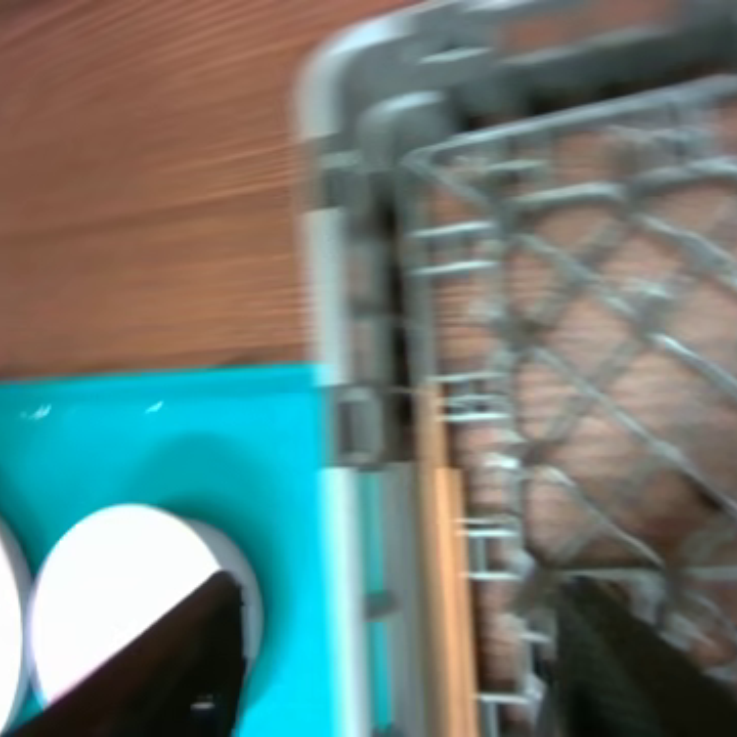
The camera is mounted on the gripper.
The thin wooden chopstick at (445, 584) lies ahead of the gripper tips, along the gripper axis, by fifteen centimetres.
